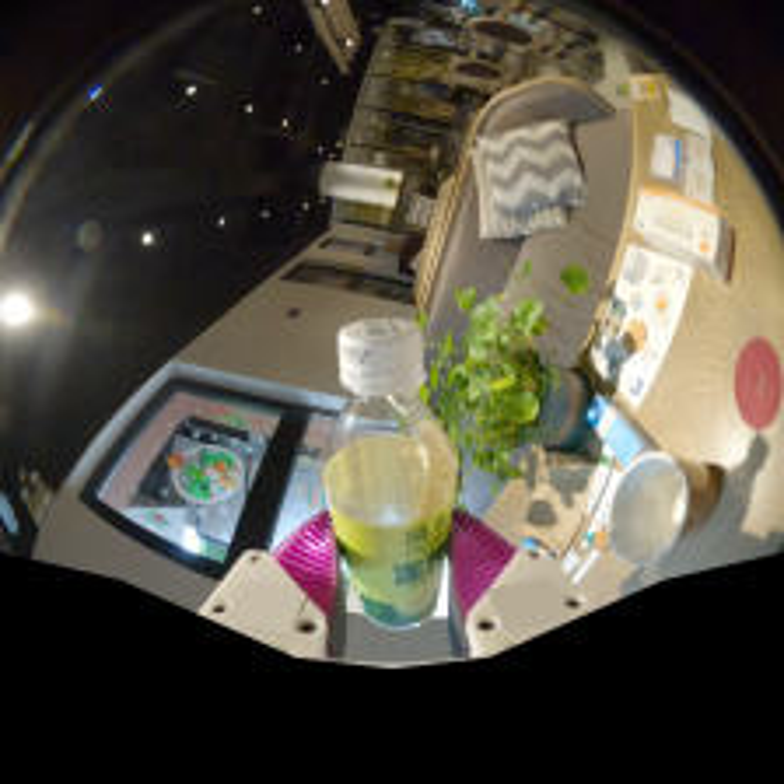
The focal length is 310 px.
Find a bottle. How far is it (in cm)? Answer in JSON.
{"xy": [390, 470], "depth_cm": 9.4}
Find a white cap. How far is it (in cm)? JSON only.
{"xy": [372, 355], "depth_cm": 8.7}
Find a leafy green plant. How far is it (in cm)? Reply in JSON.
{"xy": [488, 386], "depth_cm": 34.6}
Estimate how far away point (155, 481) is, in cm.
108.8
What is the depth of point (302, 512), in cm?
125.6
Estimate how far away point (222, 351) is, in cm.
192.2
